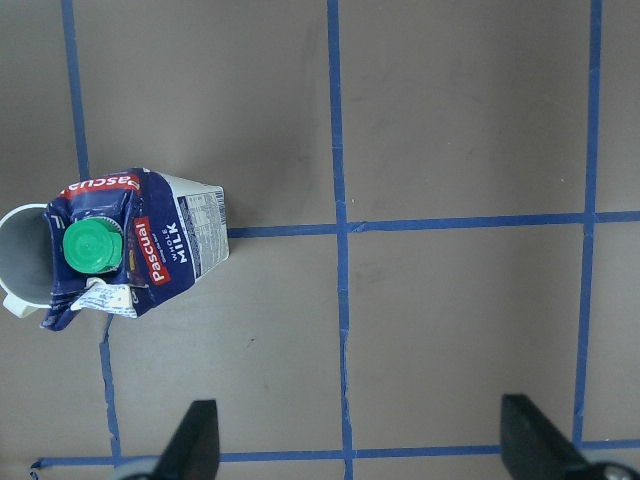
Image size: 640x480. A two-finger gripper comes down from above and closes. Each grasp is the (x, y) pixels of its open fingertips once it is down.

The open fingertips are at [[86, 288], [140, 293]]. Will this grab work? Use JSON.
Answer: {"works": false, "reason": "too_narrow"}

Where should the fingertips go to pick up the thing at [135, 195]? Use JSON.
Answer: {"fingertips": [[45, 286], [182, 294]]}

